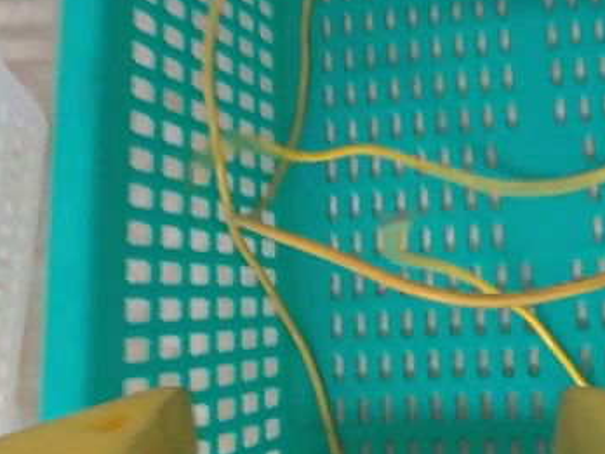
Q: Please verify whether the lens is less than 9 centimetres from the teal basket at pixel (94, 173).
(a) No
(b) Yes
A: a
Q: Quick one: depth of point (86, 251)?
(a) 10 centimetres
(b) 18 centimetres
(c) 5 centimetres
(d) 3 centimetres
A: b
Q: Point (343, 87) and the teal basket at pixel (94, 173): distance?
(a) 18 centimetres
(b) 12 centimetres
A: b
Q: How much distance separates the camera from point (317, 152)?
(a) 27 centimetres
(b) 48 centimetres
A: a
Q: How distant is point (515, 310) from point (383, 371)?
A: 5 centimetres.
